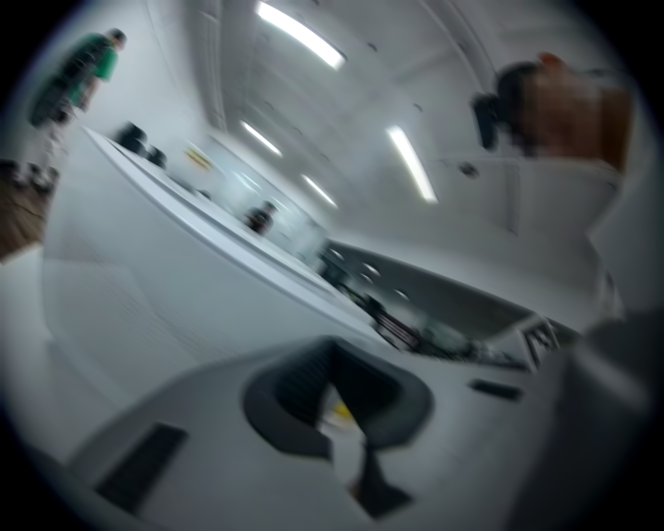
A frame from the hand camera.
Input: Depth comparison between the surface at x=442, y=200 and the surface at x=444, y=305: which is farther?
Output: the surface at x=444, y=305
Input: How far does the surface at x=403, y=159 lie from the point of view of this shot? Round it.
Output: approx. 269 cm
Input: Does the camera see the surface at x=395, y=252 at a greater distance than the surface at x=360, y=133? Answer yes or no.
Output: yes
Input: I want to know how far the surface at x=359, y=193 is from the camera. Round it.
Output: approx. 476 cm
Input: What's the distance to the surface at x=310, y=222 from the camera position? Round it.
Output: approx. 541 cm
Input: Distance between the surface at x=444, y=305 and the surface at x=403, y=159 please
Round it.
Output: approx. 561 cm
